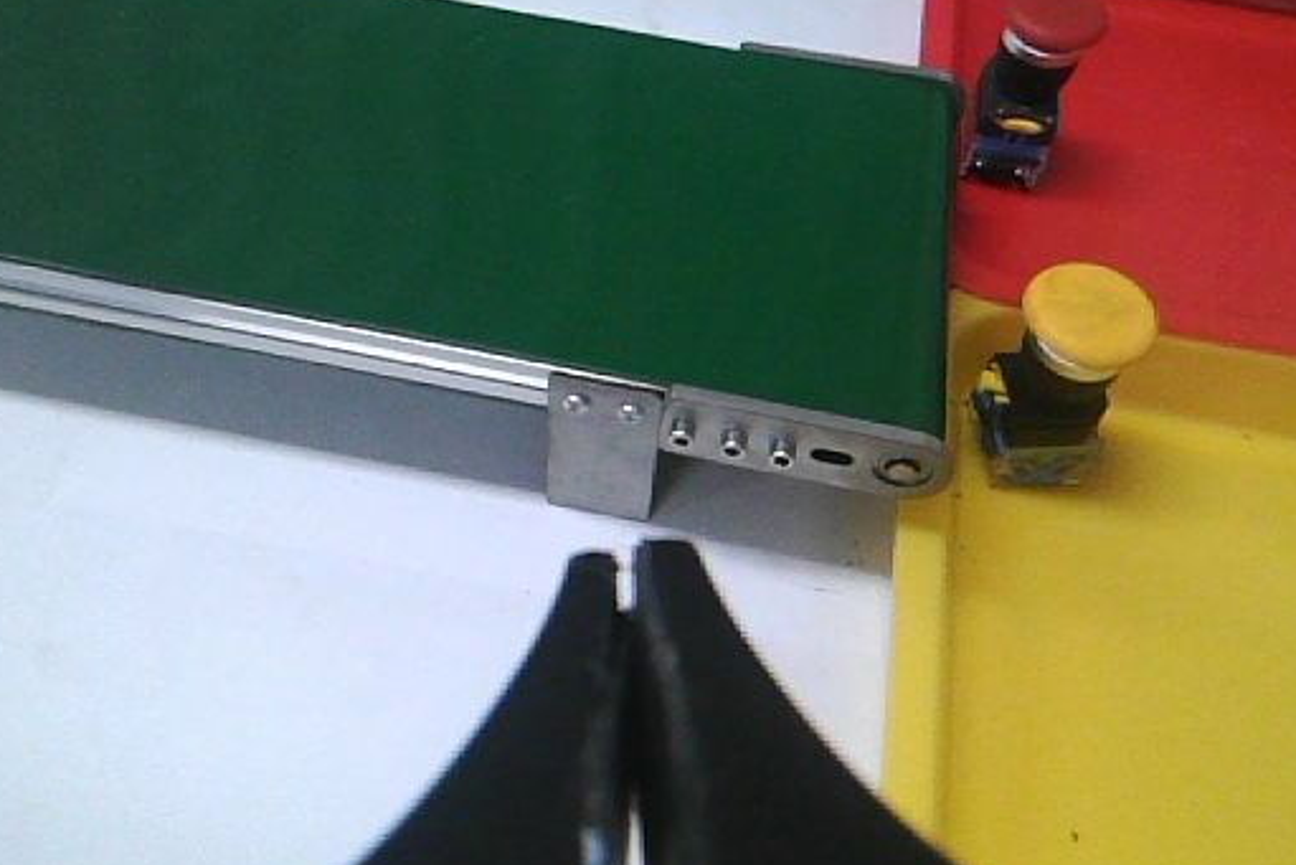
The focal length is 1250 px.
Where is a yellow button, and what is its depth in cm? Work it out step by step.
Location: (1086, 325)
Edges: (1066, 265), (1118, 370)
Size in pixels = √((1118 - 1066)² + (370 - 265)²) = 117 px
True size ≈ 3.5 cm
Distance = focal length · true size / size in pixels = 1250 · 3.5 / 117 = 37.4 cm
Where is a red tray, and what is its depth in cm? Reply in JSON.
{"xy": [1266, 181], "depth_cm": 50.8}
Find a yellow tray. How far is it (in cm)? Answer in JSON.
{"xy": [1190, 716], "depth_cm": 36.4}
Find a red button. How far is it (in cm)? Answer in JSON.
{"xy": [1051, 29], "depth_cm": 44.4}
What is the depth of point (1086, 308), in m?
0.36
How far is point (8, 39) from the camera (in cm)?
42.4
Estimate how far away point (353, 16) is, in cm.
43.9
